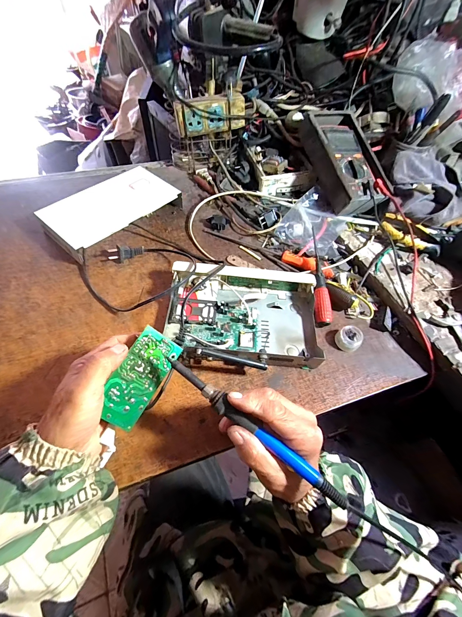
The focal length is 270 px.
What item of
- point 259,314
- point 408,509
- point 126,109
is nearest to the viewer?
point 259,314

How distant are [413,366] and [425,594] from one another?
0.816ft

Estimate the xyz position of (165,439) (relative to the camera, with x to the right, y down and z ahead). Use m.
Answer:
(-0.076, 0.152, 0.311)

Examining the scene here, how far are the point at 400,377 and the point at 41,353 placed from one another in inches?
19.43

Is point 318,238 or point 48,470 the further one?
point 318,238

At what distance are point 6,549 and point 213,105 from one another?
65.8 cm

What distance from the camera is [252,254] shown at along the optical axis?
1.605 ft

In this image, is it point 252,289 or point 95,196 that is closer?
point 252,289

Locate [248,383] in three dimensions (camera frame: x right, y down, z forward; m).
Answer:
(0.024, 0.099, 0.356)

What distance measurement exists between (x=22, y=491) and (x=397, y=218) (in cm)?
61.7

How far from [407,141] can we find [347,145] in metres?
0.148

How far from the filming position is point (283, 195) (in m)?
0.592

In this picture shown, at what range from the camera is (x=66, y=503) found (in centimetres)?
21.8

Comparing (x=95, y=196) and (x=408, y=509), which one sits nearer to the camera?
(x=95, y=196)

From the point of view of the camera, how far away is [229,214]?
53.9cm

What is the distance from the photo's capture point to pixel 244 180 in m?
0.593

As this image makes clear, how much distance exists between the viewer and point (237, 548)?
40.1cm

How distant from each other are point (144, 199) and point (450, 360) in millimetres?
553

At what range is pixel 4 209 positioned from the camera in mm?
514

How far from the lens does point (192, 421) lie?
325mm

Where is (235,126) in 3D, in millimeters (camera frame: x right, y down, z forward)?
(8, -374, 552)

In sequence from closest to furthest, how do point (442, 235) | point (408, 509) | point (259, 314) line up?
point (259, 314) < point (442, 235) < point (408, 509)

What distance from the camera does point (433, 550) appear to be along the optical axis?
1.078ft
